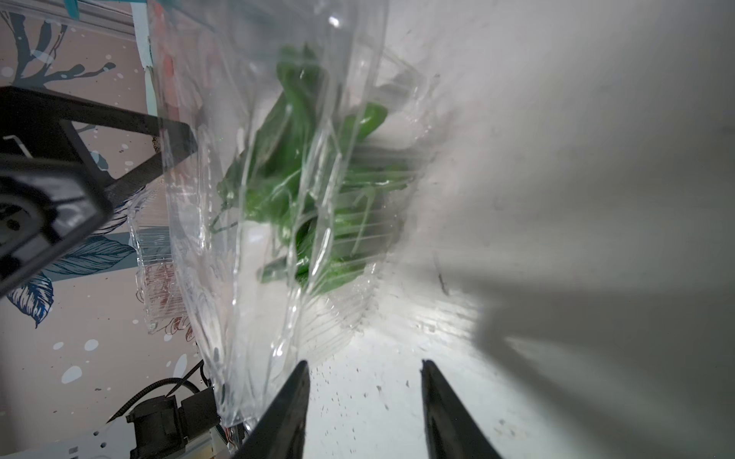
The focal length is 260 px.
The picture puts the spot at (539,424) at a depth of 8.8cm.
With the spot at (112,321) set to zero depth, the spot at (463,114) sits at -53.1cm.
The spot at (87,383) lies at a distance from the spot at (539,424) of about 90.7cm.
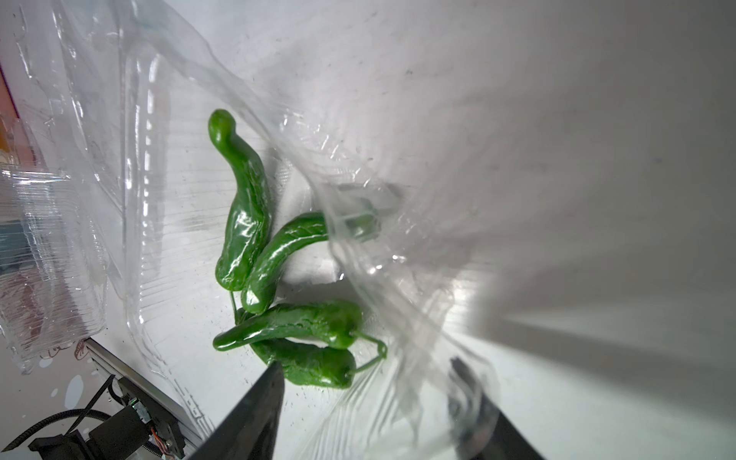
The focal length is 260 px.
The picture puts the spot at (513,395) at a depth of 10.6cm.
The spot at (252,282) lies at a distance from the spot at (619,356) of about 15.2cm.
